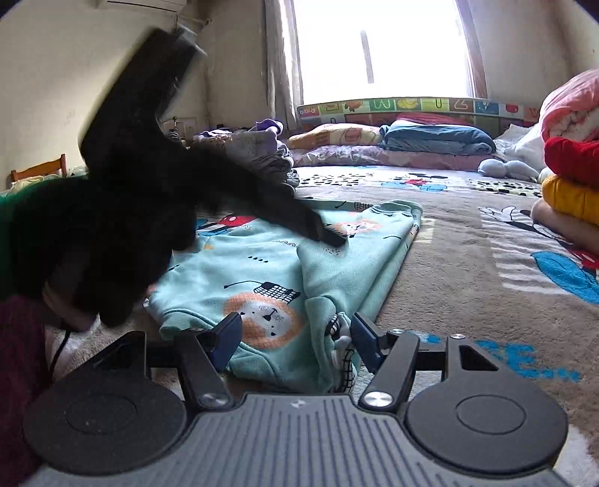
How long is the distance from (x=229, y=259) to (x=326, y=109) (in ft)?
5.623

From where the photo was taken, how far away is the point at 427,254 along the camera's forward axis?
29.0cm

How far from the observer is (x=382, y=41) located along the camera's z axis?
4.694 feet

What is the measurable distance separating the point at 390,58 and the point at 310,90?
63.7cm

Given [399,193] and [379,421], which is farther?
[399,193]

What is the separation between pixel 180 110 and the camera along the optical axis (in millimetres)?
1963

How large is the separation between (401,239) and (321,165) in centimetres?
119.0

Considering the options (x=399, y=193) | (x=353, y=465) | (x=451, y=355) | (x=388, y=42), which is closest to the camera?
(x=353, y=465)

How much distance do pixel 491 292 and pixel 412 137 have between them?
118.0cm

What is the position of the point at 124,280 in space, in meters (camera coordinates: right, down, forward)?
(-0.083, 0.013, 0.115)

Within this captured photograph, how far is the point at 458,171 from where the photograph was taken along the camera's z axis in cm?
100.3

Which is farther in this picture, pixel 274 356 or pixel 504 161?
pixel 504 161

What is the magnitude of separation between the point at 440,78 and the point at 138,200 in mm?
1958

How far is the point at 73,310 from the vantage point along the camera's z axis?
0.378 feet

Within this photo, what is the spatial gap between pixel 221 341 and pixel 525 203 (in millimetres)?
643

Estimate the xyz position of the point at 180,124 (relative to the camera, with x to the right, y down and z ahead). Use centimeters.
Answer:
(-95.7, -105.4, 197.4)

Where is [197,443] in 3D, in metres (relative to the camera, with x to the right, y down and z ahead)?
(-0.019, 0.037, 0.042)

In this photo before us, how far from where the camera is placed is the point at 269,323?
20.0cm

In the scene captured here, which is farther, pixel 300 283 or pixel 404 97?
pixel 404 97

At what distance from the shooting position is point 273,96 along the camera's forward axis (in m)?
1.738

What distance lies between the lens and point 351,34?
149.4cm

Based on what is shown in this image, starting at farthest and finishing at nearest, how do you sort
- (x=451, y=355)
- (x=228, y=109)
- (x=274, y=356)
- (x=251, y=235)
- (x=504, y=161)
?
(x=228, y=109)
(x=504, y=161)
(x=251, y=235)
(x=274, y=356)
(x=451, y=355)

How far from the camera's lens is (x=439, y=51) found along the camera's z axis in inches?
50.82
